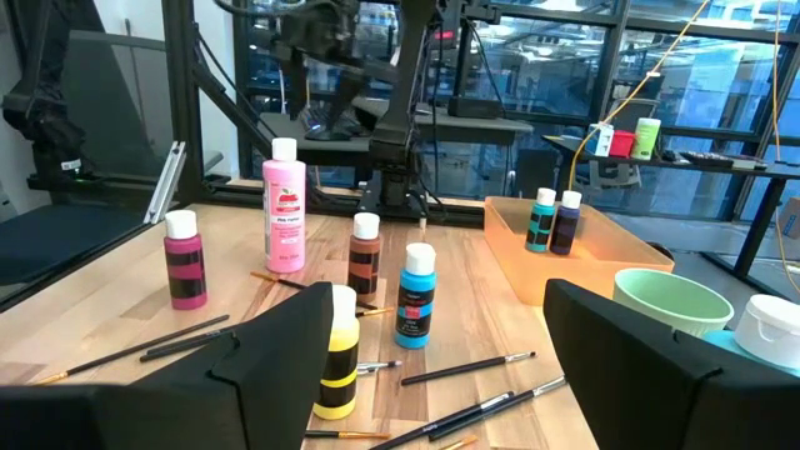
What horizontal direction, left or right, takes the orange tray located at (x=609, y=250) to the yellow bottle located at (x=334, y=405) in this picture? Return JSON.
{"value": "left"}
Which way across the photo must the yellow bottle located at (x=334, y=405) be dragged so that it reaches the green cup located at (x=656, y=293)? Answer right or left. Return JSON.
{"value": "right"}
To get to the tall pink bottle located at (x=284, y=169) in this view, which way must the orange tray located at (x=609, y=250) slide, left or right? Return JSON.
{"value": "left"}
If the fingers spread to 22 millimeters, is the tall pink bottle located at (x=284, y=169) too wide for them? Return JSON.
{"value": true}
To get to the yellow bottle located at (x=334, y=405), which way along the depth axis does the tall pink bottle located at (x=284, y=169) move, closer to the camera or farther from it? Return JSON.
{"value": "closer"}
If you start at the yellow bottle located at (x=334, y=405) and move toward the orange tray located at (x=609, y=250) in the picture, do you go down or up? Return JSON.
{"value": "up"}
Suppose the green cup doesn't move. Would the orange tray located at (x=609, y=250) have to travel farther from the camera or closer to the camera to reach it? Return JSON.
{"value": "closer"}
